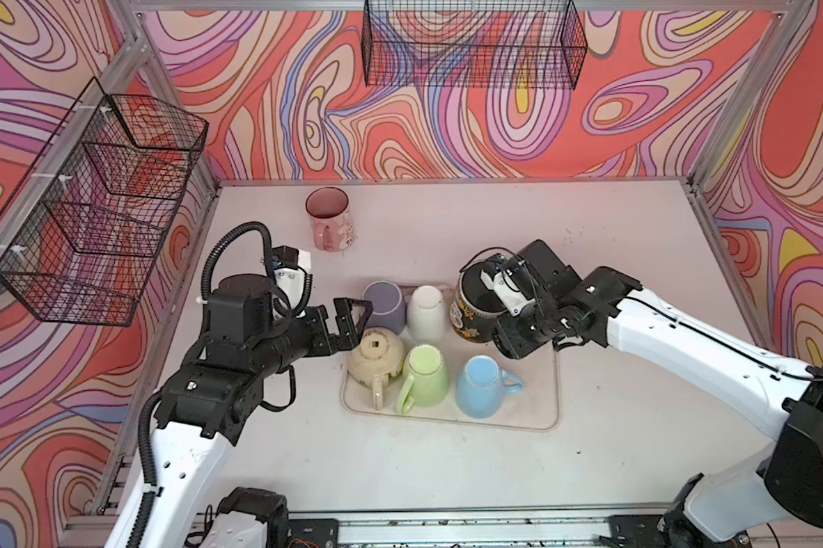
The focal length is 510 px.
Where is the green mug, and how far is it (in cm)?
(425, 381), 82.5 cm
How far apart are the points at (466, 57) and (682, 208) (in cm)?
62.6
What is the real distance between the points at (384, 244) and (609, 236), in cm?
49.7
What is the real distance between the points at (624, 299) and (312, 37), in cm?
76.6
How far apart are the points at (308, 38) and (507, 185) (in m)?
0.559
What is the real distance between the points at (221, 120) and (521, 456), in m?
0.918
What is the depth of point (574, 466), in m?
0.835
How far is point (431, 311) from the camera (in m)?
0.894
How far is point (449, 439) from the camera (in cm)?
85.4
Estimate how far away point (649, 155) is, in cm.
123.1
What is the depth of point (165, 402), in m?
0.497
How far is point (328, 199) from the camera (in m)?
1.044
